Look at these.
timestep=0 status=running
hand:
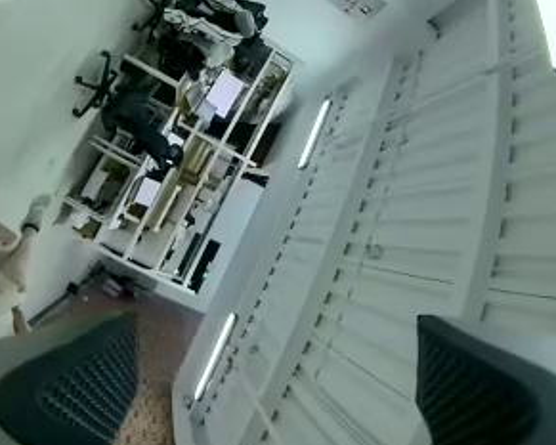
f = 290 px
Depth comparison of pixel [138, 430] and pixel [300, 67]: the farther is pixel [300, 67].
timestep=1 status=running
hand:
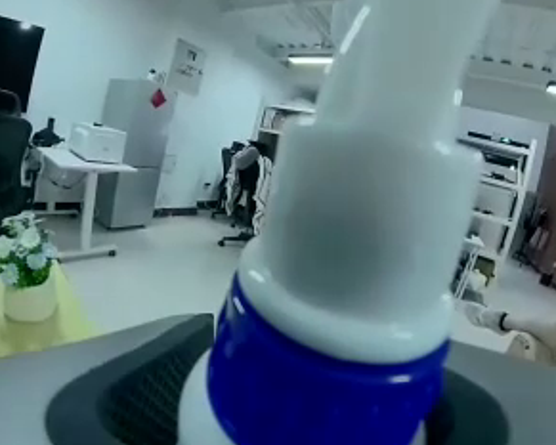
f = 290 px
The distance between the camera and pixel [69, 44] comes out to 2.05 meters.
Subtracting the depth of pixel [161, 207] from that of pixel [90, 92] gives -1.03 meters.
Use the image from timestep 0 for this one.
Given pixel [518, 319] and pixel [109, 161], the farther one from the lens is pixel [109, 161].
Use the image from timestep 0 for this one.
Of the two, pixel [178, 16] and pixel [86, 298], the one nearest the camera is pixel [178, 16].
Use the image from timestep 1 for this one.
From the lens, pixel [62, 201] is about 2.54 meters away.
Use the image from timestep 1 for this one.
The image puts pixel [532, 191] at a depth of 5.68 meters.
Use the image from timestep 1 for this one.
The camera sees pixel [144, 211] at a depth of 2.89 meters.
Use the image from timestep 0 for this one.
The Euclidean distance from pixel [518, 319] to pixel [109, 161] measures 4.18 meters.
